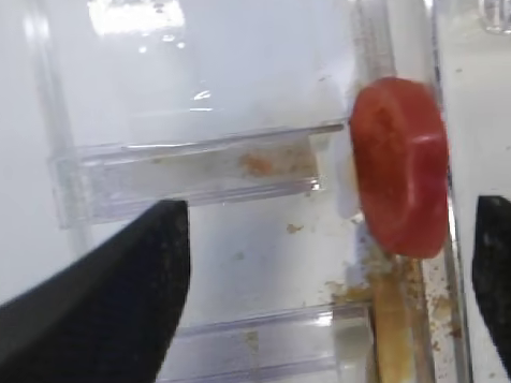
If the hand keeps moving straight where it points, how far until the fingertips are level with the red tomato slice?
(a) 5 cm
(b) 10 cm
(b) 10 cm
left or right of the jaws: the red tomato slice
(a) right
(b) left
(a) right
